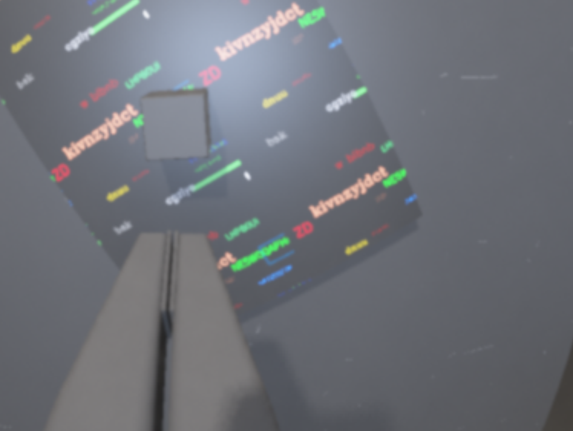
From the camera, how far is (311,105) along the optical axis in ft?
0.605

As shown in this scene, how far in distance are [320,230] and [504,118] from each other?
0.125 meters

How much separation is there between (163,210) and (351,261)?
0.354ft

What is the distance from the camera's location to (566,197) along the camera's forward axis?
0.242 meters

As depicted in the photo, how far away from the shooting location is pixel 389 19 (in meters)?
0.185

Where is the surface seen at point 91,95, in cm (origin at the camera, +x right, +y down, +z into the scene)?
(-8.8, -5.4, 16.9)

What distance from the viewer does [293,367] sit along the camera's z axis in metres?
0.262

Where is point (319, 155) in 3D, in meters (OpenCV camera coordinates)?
(0.016, -0.028, 0.194)

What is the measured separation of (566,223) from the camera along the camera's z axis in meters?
0.251

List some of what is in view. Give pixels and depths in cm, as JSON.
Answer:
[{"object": "cube", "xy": [176, 125], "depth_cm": 15.5}, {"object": "book", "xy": [187, 19], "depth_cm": 16.2}]

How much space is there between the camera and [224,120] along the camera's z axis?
0.597 feet

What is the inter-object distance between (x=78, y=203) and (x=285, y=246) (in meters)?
0.106

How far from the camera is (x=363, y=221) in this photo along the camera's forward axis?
211 mm

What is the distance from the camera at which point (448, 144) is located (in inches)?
8.47
